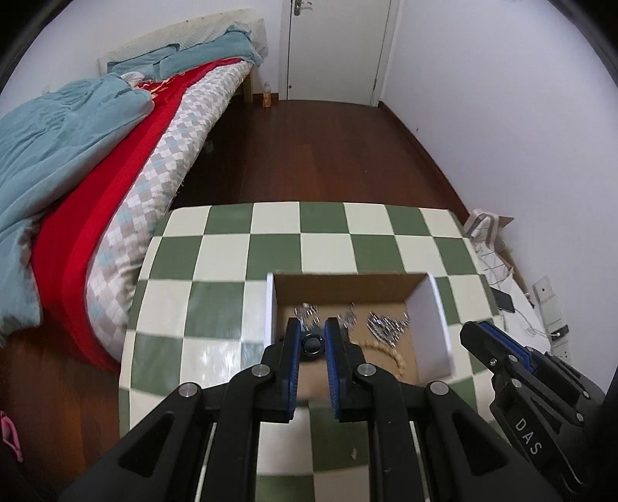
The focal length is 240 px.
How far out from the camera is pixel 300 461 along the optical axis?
0.18m

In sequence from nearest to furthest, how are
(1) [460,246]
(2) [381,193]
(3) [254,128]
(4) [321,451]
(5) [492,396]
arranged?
(4) [321,451] → (5) [492,396] → (1) [460,246] → (2) [381,193] → (3) [254,128]

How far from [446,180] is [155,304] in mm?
1405

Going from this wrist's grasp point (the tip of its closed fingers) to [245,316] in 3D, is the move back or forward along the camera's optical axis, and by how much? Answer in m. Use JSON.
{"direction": "forward", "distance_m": 0.142}

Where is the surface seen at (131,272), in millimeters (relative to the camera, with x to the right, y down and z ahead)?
(-291, 17, 304)

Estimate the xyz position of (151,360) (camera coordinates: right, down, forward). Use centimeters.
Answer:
(-19.5, 12.0, 22.4)

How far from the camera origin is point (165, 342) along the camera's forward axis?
0.787 feet

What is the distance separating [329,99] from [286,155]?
1106 millimetres

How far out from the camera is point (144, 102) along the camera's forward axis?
0.47 metres

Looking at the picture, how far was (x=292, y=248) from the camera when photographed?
332 millimetres

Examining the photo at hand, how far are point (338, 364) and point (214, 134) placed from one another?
1.68 m

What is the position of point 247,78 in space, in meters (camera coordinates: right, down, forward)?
(-0.526, -1.510, 1.462)

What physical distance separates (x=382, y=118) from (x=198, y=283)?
6.721 feet

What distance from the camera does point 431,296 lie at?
0.23 metres

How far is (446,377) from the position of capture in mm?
185

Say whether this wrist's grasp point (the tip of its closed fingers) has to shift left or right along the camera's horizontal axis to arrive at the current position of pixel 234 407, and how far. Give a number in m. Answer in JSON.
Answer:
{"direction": "left", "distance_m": 0.021}

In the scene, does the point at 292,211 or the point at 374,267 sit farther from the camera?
the point at 292,211

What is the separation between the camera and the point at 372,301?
0.948 ft

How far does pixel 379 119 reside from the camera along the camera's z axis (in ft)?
5.49

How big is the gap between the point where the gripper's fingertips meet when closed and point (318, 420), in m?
0.16

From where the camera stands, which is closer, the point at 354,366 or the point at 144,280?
the point at 354,366

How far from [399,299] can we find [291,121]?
1614 mm

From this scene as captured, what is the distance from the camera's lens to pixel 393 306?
11.50 inches

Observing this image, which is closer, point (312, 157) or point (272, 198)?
point (272, 198)

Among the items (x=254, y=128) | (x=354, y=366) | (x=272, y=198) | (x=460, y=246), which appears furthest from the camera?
(x=254, y=128)

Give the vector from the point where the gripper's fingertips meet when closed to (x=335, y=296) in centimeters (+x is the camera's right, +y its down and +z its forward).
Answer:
(2.9, 0.5, 14.1)

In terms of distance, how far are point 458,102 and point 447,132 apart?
0.671ft
